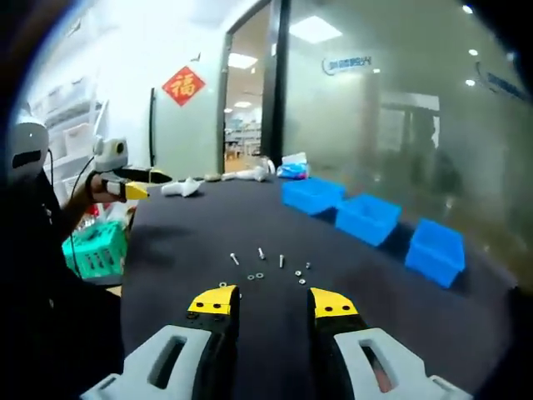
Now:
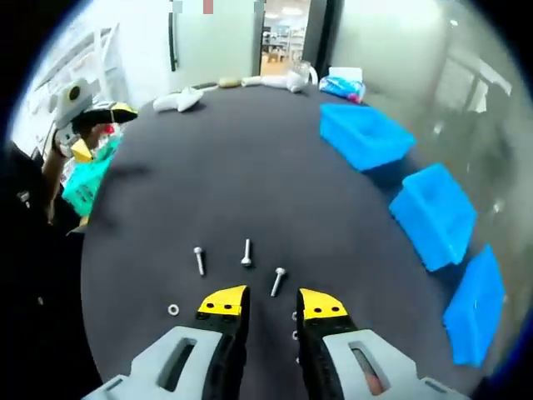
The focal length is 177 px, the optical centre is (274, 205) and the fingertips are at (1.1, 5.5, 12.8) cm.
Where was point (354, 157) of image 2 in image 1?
[308, 208]
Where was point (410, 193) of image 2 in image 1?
[346, 212]
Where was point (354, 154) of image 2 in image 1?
[308, 207]
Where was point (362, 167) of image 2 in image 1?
[315, 212]
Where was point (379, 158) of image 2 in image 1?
[324, 204]
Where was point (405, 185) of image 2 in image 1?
[340, 208]
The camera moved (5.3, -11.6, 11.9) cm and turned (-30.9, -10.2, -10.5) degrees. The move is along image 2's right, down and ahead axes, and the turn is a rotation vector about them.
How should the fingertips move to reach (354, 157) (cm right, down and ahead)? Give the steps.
Same point in image 1: (308, 208)
Lens distortion: too large to triangulate
Estimated depth ≈ 23.3 cm
Right of the camera ≈ 11.6 cm
Down from the camera ≈ -7.1 cm
From the fingertips = (right, down, depth) − fingertips = (11.6, -7.1, 23.3) − (1.1, 5.5, 12.8) = (10.5, -12.6, 10.5) cm
Between the fingers? no
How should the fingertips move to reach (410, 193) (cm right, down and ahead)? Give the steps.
Same point in image 1: (346, 212)
Lens distortion: too large to triangulate
Estimated depth ≈ 15.9 cm
Right of the camera ≈ 15.5 cm
Down from the camera ≈ -1.4 cm
From the fingertips = (right, down, depth) − fingertips = (15.5, -1.4, 15.9) − (1.1, 5.5, 12.8) = (14.4, -6.9, 3.1) cm
Between the fingers? no
